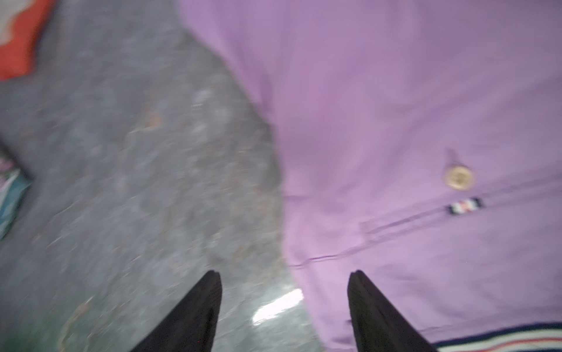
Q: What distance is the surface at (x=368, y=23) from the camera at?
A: 14.0cm
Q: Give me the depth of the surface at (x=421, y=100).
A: 13.9cm
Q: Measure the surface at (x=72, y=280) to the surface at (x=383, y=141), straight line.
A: 37.6cm
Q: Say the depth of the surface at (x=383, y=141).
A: 14.4cm
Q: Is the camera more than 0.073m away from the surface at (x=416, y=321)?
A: Yes
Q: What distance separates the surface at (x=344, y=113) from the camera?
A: 15.2cm
